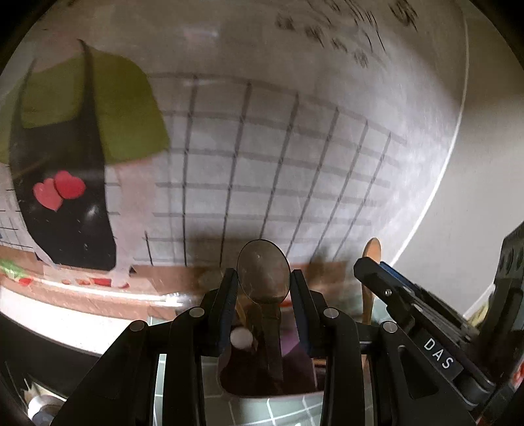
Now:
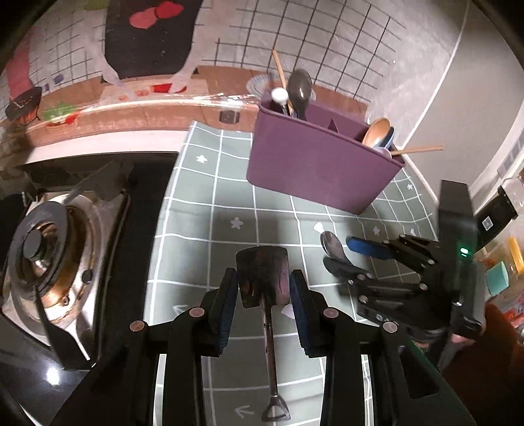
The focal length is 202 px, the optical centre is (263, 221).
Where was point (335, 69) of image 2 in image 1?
[311, 239]
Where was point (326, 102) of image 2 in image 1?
hidden
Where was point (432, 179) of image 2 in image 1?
hidden
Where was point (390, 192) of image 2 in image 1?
hidden
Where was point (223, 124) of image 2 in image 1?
hidden
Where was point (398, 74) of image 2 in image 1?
[389, 210]
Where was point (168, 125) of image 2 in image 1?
[123, 316]
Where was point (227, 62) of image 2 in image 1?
[167, 261]
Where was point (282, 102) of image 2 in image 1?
[245, 346]
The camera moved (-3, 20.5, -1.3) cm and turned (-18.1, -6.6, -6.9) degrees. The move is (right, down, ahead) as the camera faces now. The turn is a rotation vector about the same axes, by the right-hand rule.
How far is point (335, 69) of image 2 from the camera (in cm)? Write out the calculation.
Match in image 1: (311, 239)
Lens distortion: too large to triangulate
Depth by eye ~ 24.5 cm
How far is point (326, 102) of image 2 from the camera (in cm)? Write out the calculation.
Match in image 1: hidden, so can't triangulate
Depth by eye ~ 29.7 cm
